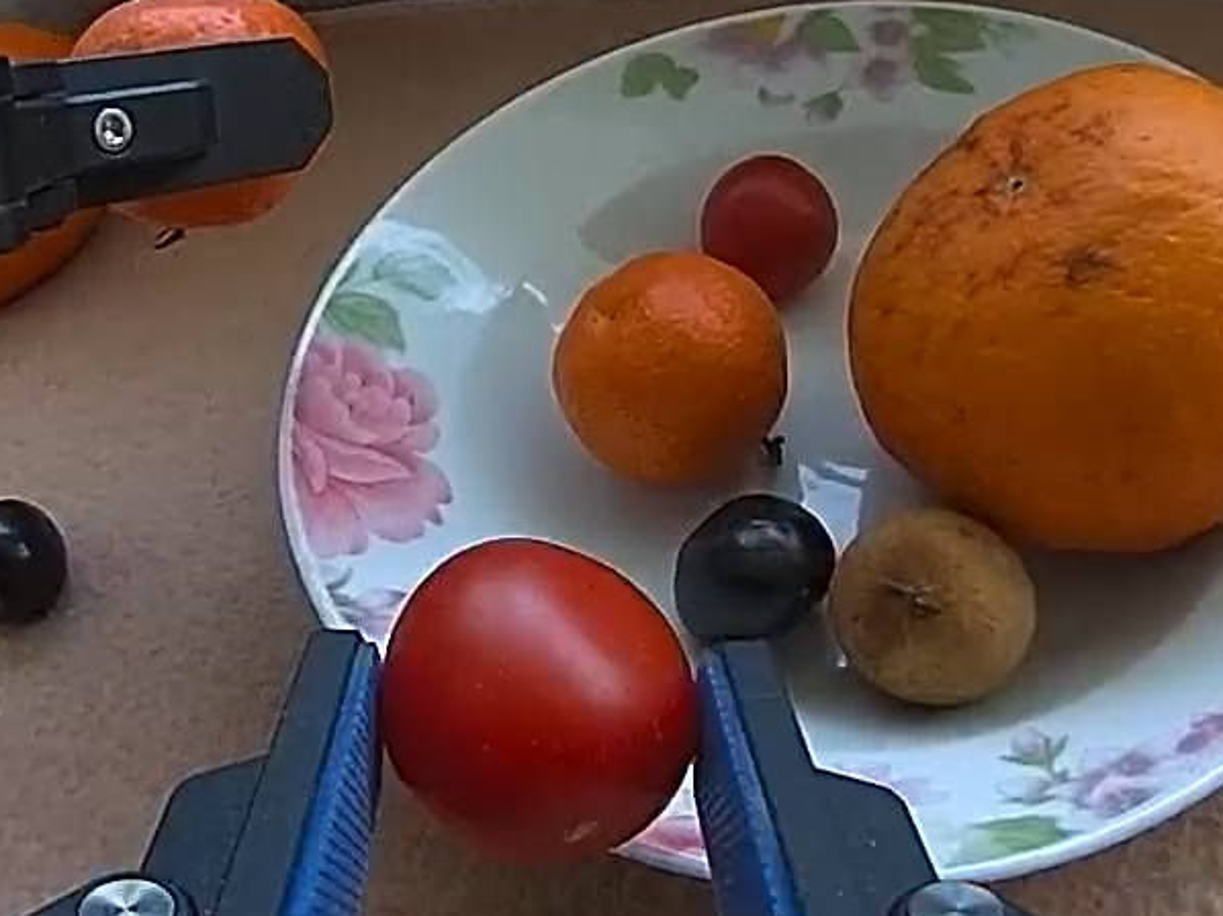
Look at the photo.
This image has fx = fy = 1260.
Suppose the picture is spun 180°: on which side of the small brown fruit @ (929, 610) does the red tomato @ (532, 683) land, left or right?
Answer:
right
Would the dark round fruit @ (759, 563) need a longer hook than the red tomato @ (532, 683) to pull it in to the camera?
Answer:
yes
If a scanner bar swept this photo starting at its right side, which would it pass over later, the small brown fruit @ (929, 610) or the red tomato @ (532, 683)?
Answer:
the red tomato
